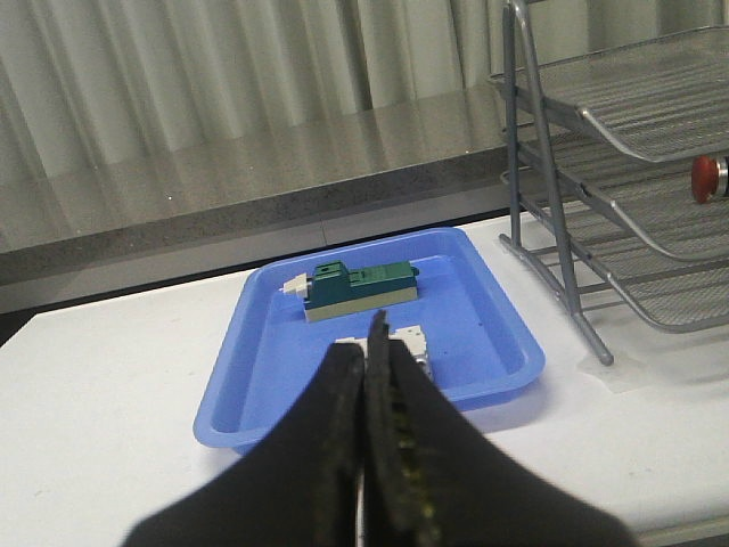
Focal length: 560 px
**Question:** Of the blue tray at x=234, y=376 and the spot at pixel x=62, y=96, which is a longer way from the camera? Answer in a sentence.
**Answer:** Between the blue tray at x=234, y=376 and the spot at pixel x=62, y=96, the greater distance from the camera belongs to the spot at pixel x=62, y=96.

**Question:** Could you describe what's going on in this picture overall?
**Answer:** A shallow blue tray sits on a white surface, holding a dark green and beige object and a whitish one. A metal wire rack with a red object on it stands to the right, and a stone-like ledge and pale vertical folds or panels are behind. A blurry dark shape, probably part of the gripper, reaches in from the bottom.

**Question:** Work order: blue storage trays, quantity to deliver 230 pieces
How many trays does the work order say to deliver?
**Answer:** 230 pieces

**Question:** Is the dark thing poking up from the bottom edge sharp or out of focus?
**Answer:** Out of focus

